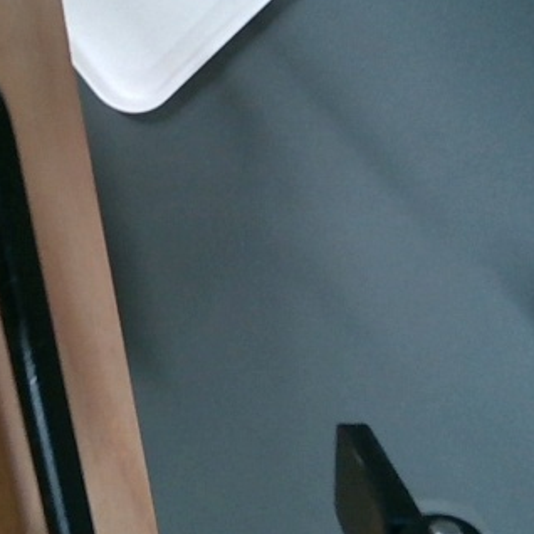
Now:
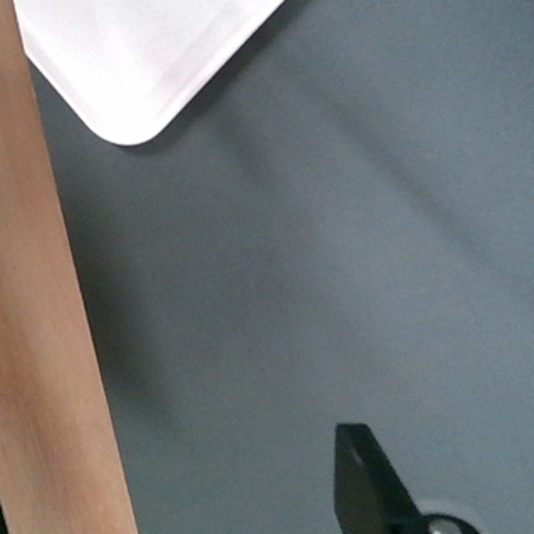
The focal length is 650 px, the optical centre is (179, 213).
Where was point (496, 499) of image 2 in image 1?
[453, 446]
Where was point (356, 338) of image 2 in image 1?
[335, 298]
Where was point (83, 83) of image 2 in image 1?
[92, 54]
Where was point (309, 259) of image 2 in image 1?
[296, 224]
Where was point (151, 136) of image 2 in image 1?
[155, 106]
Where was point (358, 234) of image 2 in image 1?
[341, 202]
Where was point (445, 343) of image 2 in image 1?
[415, 303]
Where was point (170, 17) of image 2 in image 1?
out of view
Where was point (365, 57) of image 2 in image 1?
[355, 41]
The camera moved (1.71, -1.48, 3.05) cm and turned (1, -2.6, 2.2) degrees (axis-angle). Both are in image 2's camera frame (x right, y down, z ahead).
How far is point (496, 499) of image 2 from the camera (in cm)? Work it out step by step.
In image 1: (453, 446)
Lens distortion: small
Without the rotation = (453, 446) rotated by (-1, 2.6, -2.2) degrees = (500, 452)
Parallax in y = 452 − 499 = -47 px
Pixels from centre = 452 − 213 = 239 px
Depth = (focal length × move down − pixels from centre × move ahead) / parallax = (650 × (-1.48) − 239 × 3.05) / (-47) = (-962 − 728.95) / (-47) = -1690.95 / (-47) = 36.0 cm
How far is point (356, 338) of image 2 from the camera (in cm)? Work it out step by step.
In image 1: (335, 298)
Lens distortion: small
Without the rotation = (335, 298) rotated by (-1, 2.6, -2.2) degrees = (370, 304)
Parallax in y = 304 − 338 = -34 px
Pixels from centre = 304 − 213 = 91 px
Depth = (focal length × move down − pixels from centre × move ahead) / parallax = (650 × (-1.48) − 91 × 3.05) / (-34) = (-962 − 277.55) / (-34) = -1239.55 / (-34) = 36.5 cm
